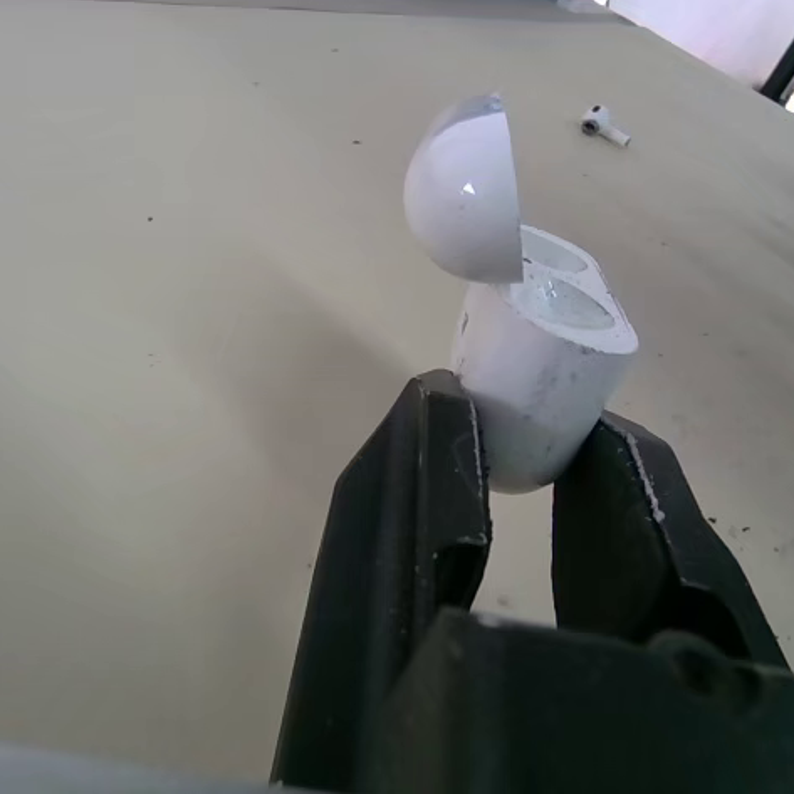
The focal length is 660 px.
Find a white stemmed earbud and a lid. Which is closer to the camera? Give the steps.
White stemmed earbud: pixel (596, 123), depth ≈ 34.9 cm
Lid: pixel (462, 205), depth ≈ 6.9 cm
Depths: 6.9 < 34.9
Answer: lid
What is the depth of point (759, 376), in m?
0.223
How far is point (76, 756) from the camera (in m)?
0.094
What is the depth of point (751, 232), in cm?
32.7
